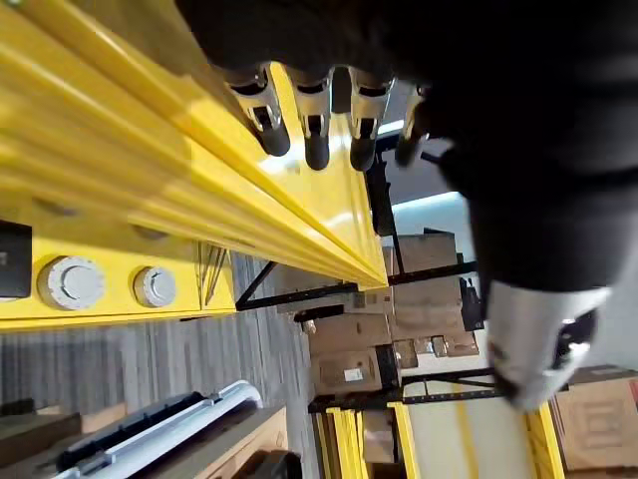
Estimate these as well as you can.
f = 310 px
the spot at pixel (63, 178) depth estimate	6.6 centimetres
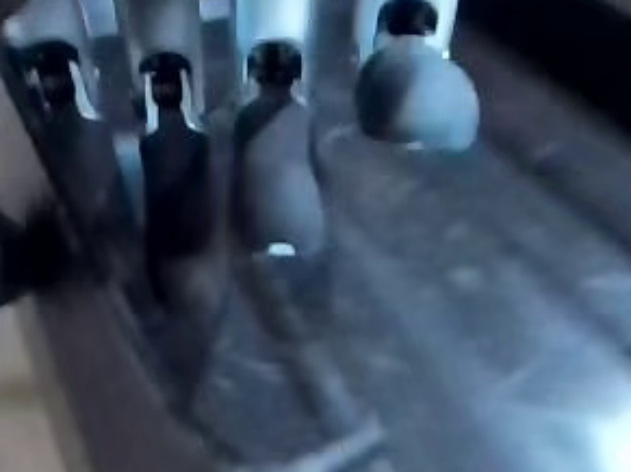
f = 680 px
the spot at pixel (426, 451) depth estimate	12.5 centimetres
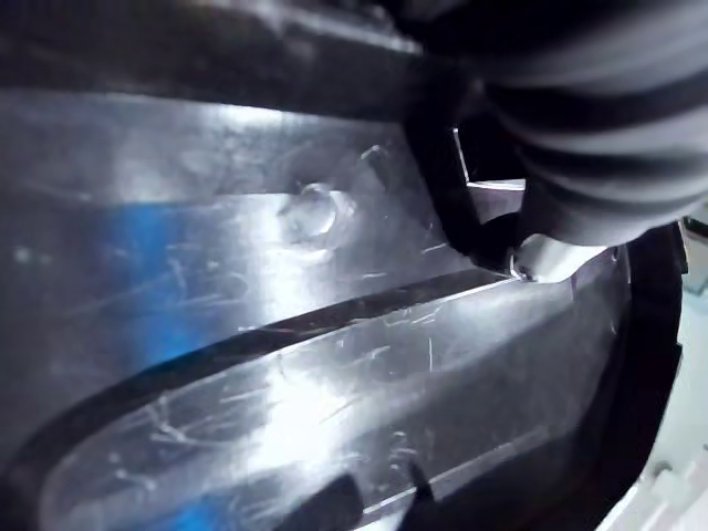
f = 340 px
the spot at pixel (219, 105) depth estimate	8.3 centimetres
